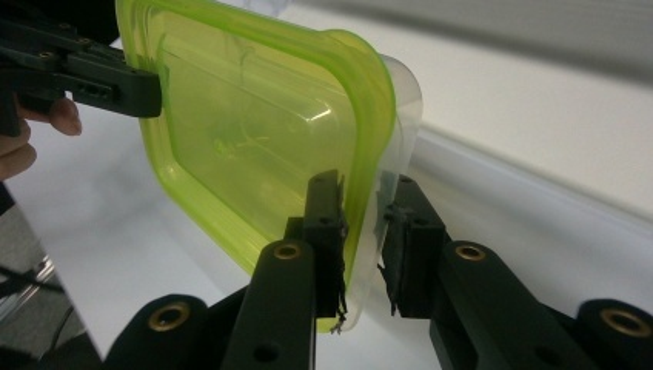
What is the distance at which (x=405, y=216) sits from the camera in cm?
8.0

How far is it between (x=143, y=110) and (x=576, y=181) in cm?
23.1

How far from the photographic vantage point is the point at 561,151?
7.47 inches

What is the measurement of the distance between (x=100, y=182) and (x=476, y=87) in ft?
1.09

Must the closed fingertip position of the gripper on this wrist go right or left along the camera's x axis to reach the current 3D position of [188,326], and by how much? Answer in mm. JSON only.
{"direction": "left", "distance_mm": 31}

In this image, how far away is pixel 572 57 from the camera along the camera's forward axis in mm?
216

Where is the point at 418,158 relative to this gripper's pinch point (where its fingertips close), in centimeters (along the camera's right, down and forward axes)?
(5.4, -2.5, 11.8)

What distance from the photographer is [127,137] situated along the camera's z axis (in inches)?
13.21

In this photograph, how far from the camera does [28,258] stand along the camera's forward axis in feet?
3.53

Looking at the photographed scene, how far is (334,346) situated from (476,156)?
146mm

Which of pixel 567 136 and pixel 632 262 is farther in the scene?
pixel 567 136

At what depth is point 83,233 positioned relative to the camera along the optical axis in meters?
0.29

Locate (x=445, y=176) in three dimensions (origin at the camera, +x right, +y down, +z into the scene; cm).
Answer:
(7.8, -0.5, 21.8)

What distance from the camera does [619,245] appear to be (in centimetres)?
17.1

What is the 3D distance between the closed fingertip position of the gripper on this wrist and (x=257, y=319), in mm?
65

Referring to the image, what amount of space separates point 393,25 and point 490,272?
265 millimetres

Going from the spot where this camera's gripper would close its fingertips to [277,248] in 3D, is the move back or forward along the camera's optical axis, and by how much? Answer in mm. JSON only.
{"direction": "back", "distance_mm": 40}

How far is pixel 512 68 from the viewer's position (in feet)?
0.74

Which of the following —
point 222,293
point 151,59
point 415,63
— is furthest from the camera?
point 415,63

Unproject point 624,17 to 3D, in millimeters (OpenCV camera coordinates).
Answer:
(196, -109, 219)

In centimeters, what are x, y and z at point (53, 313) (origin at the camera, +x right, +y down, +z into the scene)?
(-87.8, 41.5, 107.0)

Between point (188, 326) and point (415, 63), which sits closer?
point (188, 326)

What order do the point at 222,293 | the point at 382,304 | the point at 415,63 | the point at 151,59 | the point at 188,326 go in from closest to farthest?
the point at 188,326 < the point at 151,59 < the point at 382,304 < the point at 222,293 < the point at 415,63

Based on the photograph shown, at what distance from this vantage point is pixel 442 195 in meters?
0.21

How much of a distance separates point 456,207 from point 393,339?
0.09m

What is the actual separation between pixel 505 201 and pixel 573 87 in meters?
0.08

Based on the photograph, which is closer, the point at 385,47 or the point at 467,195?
the point at 467,195
